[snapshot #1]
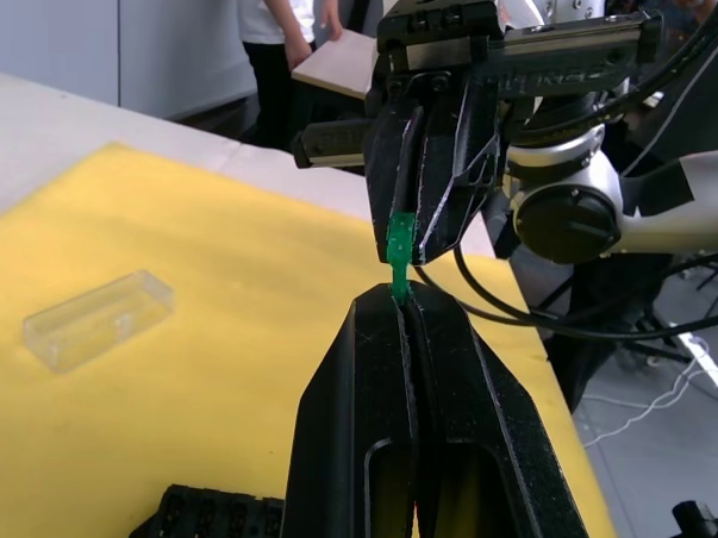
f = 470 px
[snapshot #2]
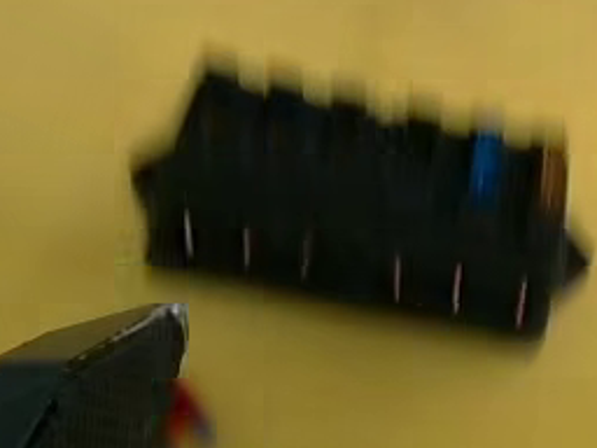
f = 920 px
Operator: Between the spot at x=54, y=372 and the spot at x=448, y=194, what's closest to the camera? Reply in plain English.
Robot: The nearer one is the spot at x=54, y=372.
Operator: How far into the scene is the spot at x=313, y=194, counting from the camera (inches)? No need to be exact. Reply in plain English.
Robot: 9 inches from the camera.
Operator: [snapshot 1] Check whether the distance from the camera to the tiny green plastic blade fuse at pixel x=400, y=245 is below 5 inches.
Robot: Yes.
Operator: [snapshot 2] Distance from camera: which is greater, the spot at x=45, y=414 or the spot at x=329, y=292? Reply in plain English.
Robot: The spot at x=329, y=292, it's more distant.
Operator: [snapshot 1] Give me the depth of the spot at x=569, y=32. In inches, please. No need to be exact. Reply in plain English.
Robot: The camera is 5 inches from the spot at x=569, y=32.
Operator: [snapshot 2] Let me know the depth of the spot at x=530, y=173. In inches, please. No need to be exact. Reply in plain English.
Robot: Close to 9 inches.
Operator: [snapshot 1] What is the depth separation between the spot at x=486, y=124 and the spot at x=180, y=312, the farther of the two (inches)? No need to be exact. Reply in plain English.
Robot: 10 inches farther.
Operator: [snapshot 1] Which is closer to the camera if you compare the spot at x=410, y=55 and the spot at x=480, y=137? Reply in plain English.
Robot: The spot at x=480, y=137 is closer.
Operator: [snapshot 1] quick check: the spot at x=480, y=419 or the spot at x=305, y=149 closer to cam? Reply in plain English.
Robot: Closer: the spot at x=480, y=419
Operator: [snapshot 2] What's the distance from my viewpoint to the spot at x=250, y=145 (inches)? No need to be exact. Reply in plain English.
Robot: Its depth is about 9 inches.
